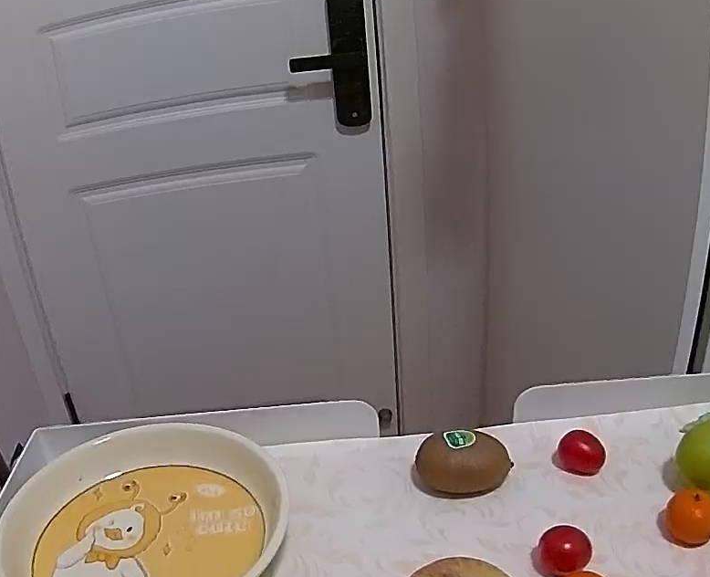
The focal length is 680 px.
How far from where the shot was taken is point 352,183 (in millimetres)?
1285

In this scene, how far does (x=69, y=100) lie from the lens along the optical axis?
1185mm

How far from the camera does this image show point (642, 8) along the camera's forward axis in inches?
21.96

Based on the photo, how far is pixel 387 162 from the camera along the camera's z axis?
4.176 ft

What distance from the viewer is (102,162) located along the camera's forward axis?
4.058 ft

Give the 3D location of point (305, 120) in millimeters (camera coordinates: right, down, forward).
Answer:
(-90, -312, 1233)

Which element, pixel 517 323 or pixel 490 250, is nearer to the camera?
pixel 517 323

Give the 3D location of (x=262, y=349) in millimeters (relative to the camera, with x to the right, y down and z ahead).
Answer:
(-194, 125, 1418)

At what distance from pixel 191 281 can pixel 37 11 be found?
0.63 meters

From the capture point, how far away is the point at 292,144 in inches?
49.21

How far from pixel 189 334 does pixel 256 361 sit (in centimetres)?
15.4

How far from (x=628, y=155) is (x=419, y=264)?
738 mm

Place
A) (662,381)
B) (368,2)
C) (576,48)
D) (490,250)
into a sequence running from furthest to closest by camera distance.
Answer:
(490,250) > (368,2) > (576,48) > (662,381)

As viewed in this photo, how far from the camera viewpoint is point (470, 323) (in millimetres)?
1424

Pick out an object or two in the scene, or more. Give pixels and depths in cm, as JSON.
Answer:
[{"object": "empty yellow duck plate", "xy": [141, 528], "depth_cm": 41.6}, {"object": "white door", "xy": [181, 106], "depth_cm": 120.7}]

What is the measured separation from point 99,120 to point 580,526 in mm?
1123

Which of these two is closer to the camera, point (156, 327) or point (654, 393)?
point (654, 393)

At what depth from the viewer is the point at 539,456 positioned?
46.7 cm
